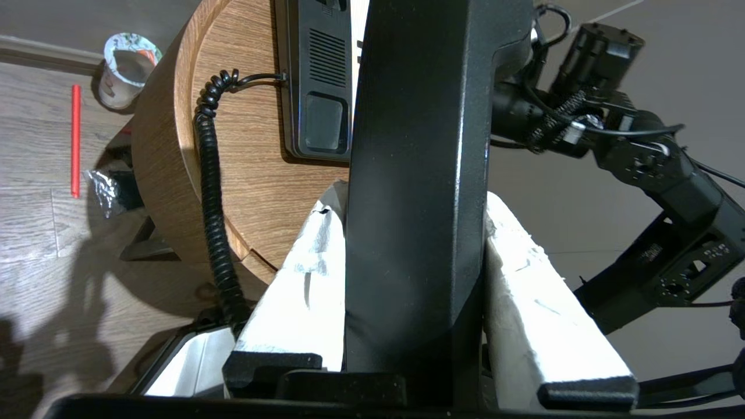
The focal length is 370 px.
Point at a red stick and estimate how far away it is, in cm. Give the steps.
Position in the image: (75, 142)
Endpoints: (74, 197), (76, 84)
Size in the image = √((76 − 74)² + (197 − 84)²) = 113 px
Physical size ≈ 23.6 cm
Depth = focal length × physical size / size in the image = 370 × 23.6 / 113 = 77.3 cm
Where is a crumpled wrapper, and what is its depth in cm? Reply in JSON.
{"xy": [102, 187], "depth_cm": 75.8}
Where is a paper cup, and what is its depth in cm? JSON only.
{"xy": [125, 70], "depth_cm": 67.7}
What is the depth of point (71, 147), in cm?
73.7
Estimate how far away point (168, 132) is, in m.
0.323
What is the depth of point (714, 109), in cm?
67.6
